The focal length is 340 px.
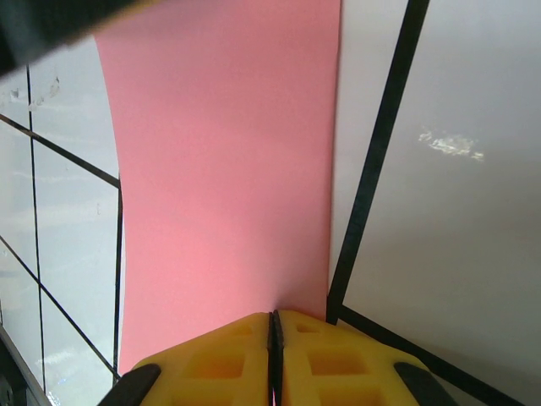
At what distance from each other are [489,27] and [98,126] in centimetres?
14.0

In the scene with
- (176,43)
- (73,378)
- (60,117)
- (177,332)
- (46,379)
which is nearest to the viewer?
(176,43)

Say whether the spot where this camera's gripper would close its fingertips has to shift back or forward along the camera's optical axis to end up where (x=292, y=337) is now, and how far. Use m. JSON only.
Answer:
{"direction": "back", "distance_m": 0.019}

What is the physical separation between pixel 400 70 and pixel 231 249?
65 mm

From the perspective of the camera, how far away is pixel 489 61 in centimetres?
5.6

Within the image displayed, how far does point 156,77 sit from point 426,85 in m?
0.085

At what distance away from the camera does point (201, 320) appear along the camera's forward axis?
0.381ft

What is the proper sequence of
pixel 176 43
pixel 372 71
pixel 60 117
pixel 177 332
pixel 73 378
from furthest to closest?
pixel 73 378 → pixel 60 117 → pixel 177 332 → pixel 176 43 → pixel 372 71

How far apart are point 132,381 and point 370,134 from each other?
0.066 metres

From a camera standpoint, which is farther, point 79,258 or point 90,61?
point 79,258

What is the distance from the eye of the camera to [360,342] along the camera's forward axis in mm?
71

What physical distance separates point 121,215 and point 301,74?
0.101m

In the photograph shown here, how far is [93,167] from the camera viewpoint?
0.492ft

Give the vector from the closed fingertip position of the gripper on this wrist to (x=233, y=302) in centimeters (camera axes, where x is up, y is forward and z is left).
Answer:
(0.4, 1.1, 1.3)

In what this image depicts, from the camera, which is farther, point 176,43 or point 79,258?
point 79,258

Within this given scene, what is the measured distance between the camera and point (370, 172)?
0.071 m

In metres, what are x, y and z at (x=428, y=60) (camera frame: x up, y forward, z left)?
(0.027, 0.061, -0.029)

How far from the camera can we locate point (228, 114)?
0.093m

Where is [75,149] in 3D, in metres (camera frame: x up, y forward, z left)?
(0.027, 0.158, 0.093)

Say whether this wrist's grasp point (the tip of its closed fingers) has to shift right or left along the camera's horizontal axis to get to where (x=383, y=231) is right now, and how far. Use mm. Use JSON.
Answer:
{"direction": "right", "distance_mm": 22}

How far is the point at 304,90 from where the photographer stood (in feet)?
0.253

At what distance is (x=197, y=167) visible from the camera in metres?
0.105

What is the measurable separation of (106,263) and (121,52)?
93mm

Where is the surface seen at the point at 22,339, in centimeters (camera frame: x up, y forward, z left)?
(-11.0, 27.4, 20.5)

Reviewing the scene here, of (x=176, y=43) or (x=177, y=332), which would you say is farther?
(x=177, y=332)

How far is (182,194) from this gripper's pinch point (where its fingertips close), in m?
0.053

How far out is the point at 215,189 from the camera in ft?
0.332
